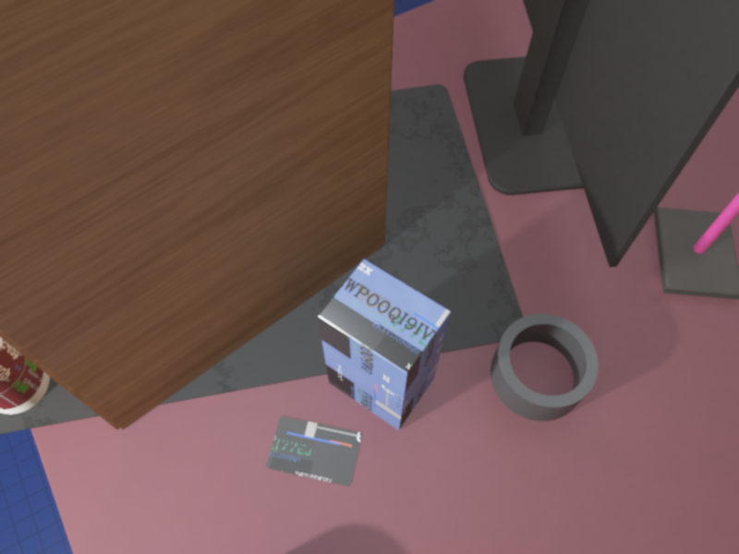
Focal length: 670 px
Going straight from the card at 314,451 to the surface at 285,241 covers 8 inches.
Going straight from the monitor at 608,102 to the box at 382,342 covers 13 inches.
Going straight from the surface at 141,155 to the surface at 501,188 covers 19 inches.
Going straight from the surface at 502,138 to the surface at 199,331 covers 18 inches.
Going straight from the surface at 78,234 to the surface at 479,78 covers 24 inches.
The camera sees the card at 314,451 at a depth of 26 inches.
